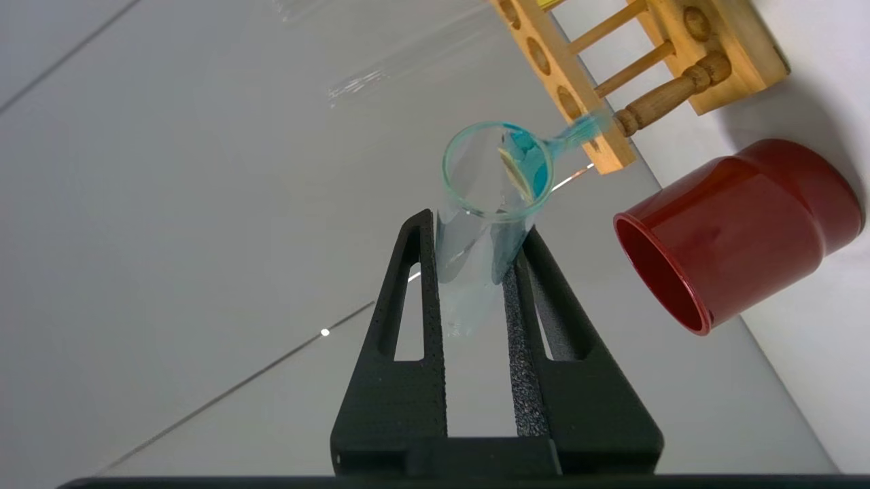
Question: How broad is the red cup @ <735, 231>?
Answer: Around 7.6 centimetres, I'd say.

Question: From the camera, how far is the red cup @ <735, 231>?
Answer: It's about 21.6 centimetres away.

